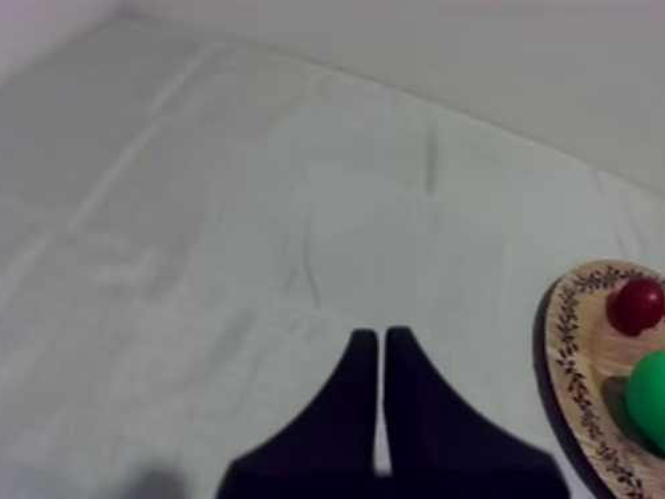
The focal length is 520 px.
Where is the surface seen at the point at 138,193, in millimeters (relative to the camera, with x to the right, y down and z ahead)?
(-165, -48, 413)

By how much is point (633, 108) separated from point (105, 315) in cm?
66.0

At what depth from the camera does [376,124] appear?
572 mm

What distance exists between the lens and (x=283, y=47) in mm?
651

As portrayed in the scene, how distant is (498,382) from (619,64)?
0.465 metres

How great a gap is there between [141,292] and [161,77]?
1.014 ft

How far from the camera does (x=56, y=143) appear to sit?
434 mm

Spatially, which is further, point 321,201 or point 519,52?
point 519,52

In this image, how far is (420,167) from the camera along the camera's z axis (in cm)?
53.0

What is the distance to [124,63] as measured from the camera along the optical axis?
55.3cm

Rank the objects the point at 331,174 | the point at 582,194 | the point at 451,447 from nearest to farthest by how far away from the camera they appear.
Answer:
the point at 451,447 → the point at 331,174 → the point at 582,194

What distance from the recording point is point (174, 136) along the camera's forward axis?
0.475 metres

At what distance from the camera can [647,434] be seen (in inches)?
12.16

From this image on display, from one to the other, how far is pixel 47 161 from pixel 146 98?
0.453 ft

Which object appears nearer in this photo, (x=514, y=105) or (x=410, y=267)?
(x=410, y=267)

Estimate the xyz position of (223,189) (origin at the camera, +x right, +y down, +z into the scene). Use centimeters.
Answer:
(-9.5, -5.2, 43.9)

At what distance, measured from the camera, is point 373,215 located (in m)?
0.455

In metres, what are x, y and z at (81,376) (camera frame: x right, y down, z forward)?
(-0.161, 0.079, 0.292)

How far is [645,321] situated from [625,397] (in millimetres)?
89

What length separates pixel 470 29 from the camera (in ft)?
1.912

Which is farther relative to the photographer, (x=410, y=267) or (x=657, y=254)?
(x=657, y=254)

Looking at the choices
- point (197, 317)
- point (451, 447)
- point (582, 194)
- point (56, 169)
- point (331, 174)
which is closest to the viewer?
point (451, 447)

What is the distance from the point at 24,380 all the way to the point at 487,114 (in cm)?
61.0
